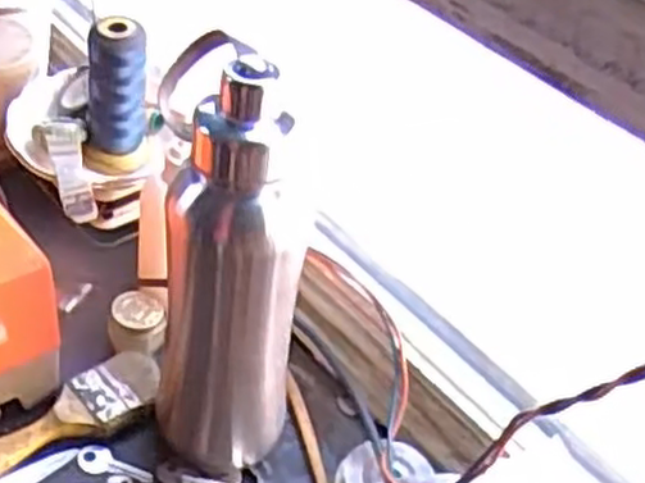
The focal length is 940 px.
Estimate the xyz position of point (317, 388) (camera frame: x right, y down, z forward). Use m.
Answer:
(-0.005, 0.102, 0.670)

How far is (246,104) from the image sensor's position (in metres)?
0.496

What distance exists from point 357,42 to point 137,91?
163 millimetres

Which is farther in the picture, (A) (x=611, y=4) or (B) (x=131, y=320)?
(B) (x=131, y=320)

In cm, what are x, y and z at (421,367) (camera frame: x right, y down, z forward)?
(6.1, 8.0, 63.0)

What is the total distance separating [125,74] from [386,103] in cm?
20.2

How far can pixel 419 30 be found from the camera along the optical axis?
655 mm

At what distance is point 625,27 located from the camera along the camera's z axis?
41.3 cm

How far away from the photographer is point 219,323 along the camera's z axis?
541 millimetres

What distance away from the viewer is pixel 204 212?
1.617 feet

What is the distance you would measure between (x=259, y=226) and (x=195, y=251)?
0.046m

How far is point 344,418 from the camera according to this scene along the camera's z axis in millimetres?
653

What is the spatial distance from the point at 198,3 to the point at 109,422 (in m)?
0.353

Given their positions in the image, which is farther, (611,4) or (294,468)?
(294,468)

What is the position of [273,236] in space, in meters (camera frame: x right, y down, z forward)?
(-0.027, -0.003, 0.501)

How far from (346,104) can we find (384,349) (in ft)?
0.675

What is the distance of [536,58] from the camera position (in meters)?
0.455

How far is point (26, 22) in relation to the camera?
753mm

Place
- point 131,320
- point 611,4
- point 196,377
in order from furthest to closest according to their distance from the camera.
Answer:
point 131,320 > point 196,377 > point 611,4

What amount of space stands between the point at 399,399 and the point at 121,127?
0.277 m

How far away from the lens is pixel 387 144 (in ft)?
2.485

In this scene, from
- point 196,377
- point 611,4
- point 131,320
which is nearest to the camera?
point 611,4
